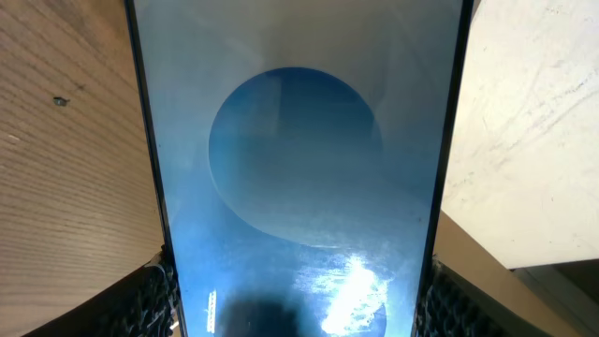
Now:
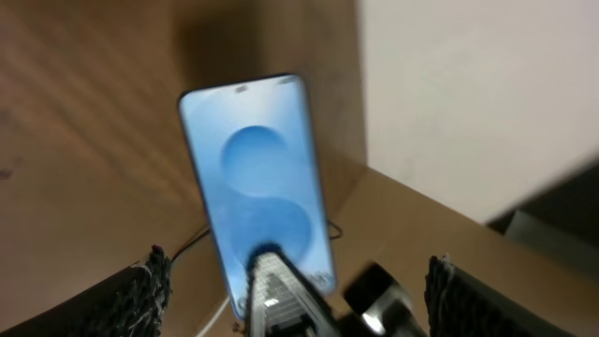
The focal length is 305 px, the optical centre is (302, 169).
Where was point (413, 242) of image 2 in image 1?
hidden
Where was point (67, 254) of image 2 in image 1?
[102, 207]
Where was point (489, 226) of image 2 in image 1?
[514, 275]
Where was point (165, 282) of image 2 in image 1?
on the gripper
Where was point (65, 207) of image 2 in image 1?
[115, 155]
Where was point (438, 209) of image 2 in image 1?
[465, 242]
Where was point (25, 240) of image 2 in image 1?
[63, 183]
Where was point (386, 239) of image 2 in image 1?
hidden
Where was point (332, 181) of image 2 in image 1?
hidden
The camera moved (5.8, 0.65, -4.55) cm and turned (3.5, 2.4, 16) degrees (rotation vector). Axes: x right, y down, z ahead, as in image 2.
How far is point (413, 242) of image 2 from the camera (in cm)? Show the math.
Match in image 1: hidden, so can't triangulate
Estimated depth ~ 83.1 cm
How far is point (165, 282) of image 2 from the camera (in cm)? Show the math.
Match in image 1: it moves with the camera, so can't triangulate
Estimated depth ~ 10.0 cm
